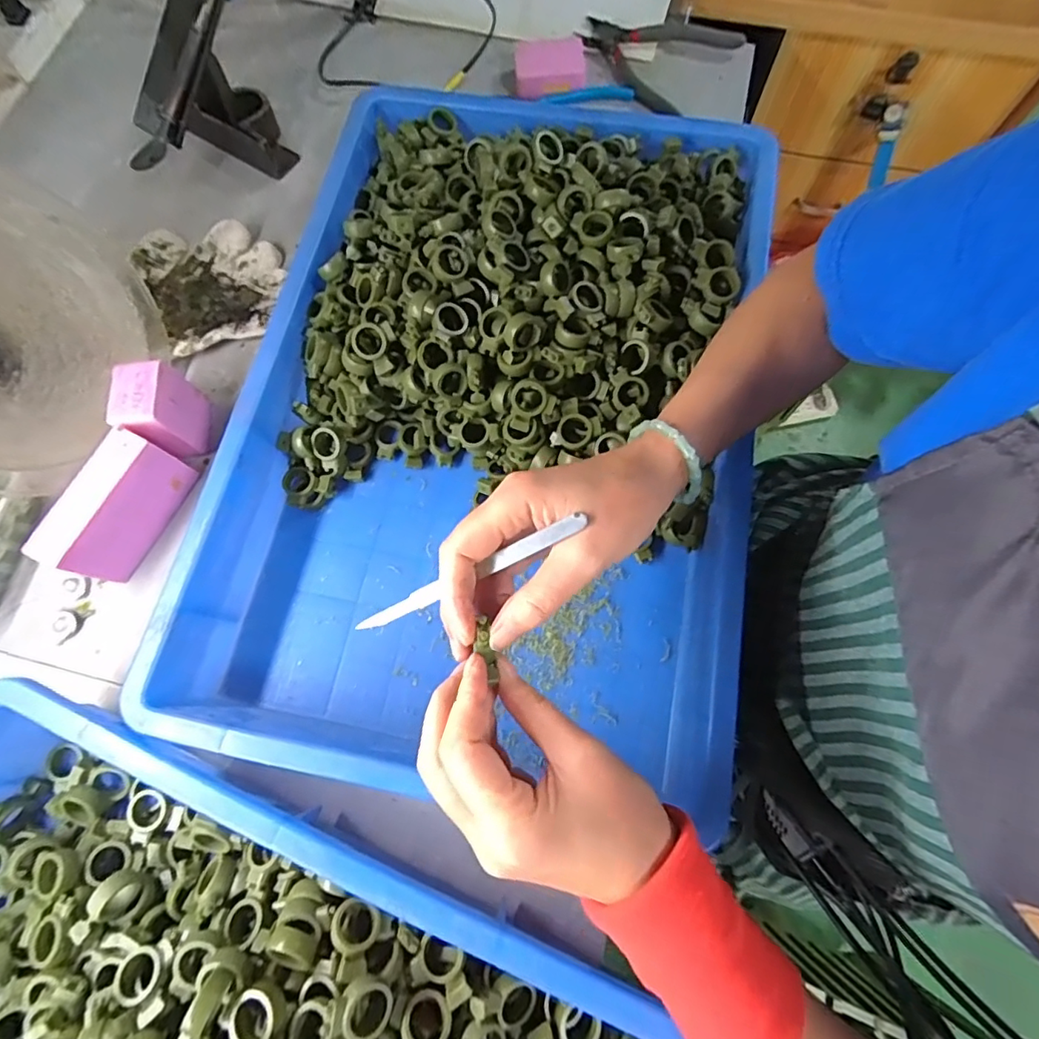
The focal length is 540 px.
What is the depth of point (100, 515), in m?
0.402
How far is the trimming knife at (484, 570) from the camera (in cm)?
27.8
